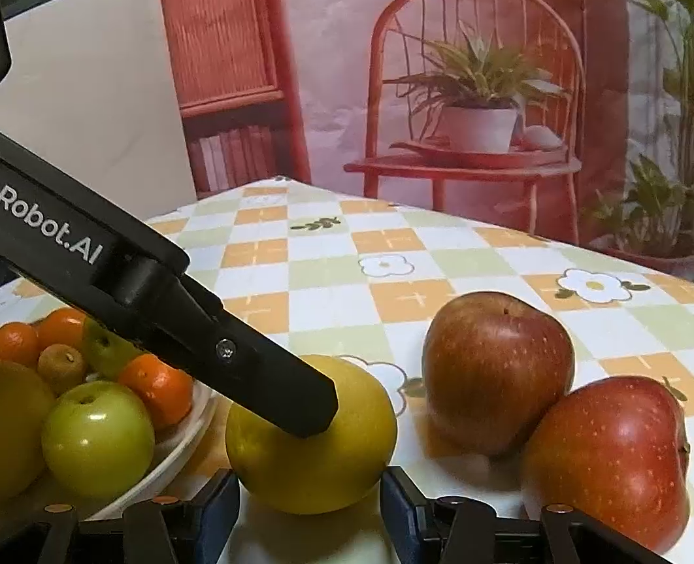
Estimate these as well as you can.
**Question:** Could you figure out which of the spot at (412, 354) and the spot at (216, 102) is farther away?
**Answer:** The spot at (216, 102) is further away.

**Question:** what depth is the spot at (65, 102) at
**Answer:** About 102.8 cm from the camera.

**Question:** please estimate depth for the spot at (509, 31)
**Answer:** Roughly 76.0 cm from the viewpoint.

**Question:** Please tell me whether the spot at (312, 485) or the spot at (182, 421) is farther from the camera.
**Answer:** I think the spot at (182, 421).

